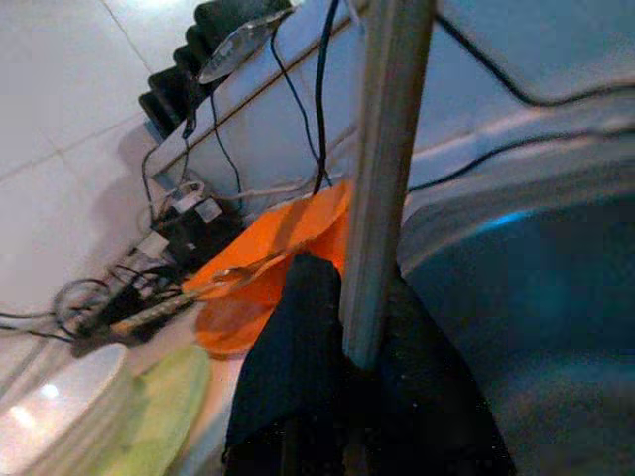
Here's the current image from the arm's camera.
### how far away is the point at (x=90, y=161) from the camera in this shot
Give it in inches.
31.7 inches

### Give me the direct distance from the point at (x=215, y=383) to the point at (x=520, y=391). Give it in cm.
25.6 centimetres

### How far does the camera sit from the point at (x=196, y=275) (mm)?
428 millimetres

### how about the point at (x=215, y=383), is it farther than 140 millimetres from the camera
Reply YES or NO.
YES

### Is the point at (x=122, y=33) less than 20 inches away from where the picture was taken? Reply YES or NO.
NO

